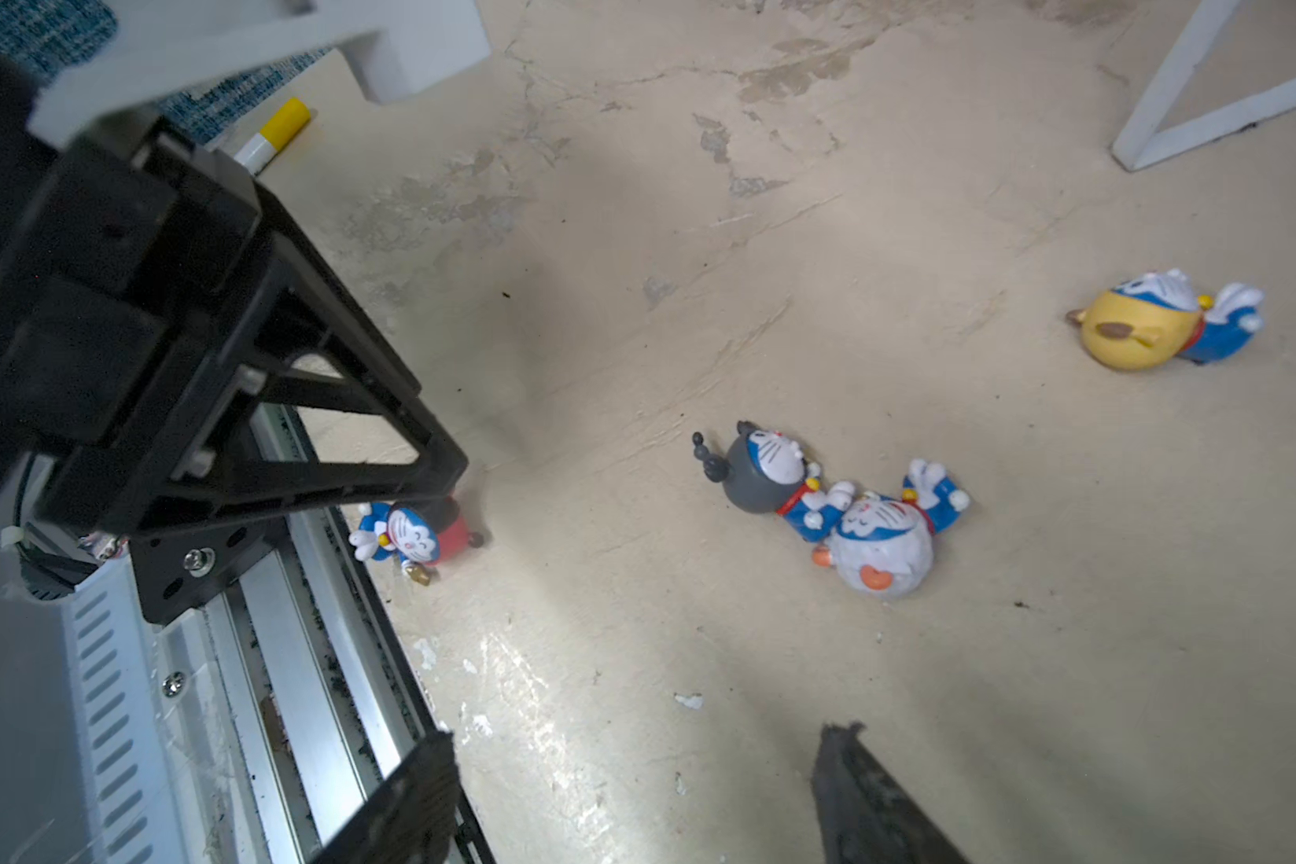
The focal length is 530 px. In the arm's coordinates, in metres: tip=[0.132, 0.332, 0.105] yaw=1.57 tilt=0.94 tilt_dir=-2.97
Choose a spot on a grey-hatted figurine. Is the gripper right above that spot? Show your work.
Grey-hatted figurine: at (767, 475)
Spot straight below the gripper: (696, 753)
Offset right in the image ≈ 0.032 m
Offset up in the image ≈ 0.078 m
Image right, in the arm's axes = (cos(yaw), sin(yaw)) = (cos(1.57), sin(1.57)) = (0.001, 1.000)
Image up, in the arm's axes = (-sin(yaw), cos(yaw)) = (-1.000, 0.001)
Move = offset right × image right + offset up × image up = 0.032 × (0.001, 1.000) + 0.078 × (-1.000, 0.001) = (-0.078, 0.032) m
New position = tip + move = (0.132, 0.332) + (-0.078, 0.032) = (0.054, 0.364) m
Length of the move = √((-0.078)² + 0.032²) = 0.084 m
Lined up (within 0.02 m)? 0.084 ≥ 0.02, so no
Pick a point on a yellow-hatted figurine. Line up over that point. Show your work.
Yellow-hatted figurine: at (1144, 324)
Spot straight below the gripper: (696, 753)
Offset right in the image ≈ 0.155 m
Offset up in the image ≈ 0.114 m
Image right, in the arm's axes = (cos(yaw), sin(yaw)) = (cos(1.57), sin(1.57)) = (0.001, 1.000)
Image up, in the arm's axes = (-sin(yaw), cos(yaw)) = (-1.000, 0.001)
Move = offset right × image right + offset up × image up = 0.155 × (0.001, 1.000) + 0.114 × (-1.000, 0.001) = (-0.114, 0.155) m
New position = tip + move = (0.132, 0.332) + (-0.114, 0.155) = (0.018, 0.487) m
Length of the move = √((-0.114)² + 0.155²) = 0.192 m
Lined up already (within 0.02 m)? 0.192 ≥ 0.02, so no
